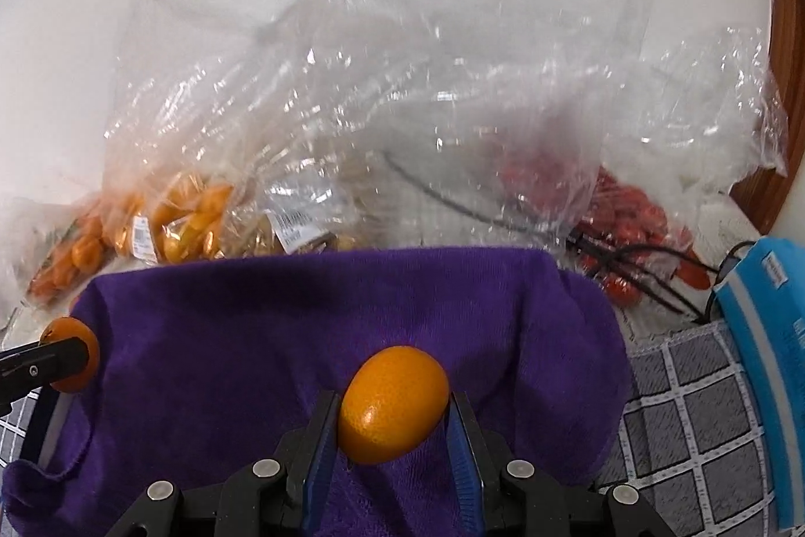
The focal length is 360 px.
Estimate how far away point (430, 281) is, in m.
0.17
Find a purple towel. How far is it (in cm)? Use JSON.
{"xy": [220, 356], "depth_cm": 18.9}
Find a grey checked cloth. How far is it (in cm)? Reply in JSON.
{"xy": [675, 448], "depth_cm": 12.4}
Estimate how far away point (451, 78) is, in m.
0.12
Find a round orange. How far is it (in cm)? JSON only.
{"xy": [394, 401], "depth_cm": 10.0}
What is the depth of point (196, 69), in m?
0.18
